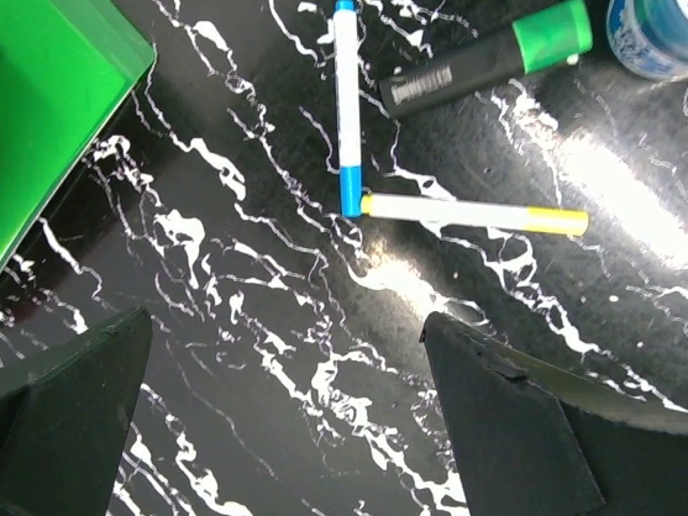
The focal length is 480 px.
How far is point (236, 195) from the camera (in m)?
0.32
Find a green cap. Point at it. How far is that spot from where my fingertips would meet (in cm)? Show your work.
Where the fingertips would meet: pixel (288, 318), depth ≈ 14.9 cm
Green cap: pixel (555, 35), depth ≈ 23.8 cm
Forward = object depth − fingertip depth = 23.8 − 14.9 = 8.9 cm
Right of the fingertips ≈ 13.2 cm
Down from the fingertips ≈ -13.0 cm
Distance = √(forward² + right² + down²) = √(8.9² + 13.2² + (-13.0)²) = 20.6 cm
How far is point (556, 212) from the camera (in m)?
0.26
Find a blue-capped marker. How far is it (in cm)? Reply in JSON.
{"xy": [346, 24], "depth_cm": 27.3}
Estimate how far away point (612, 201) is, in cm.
25.9
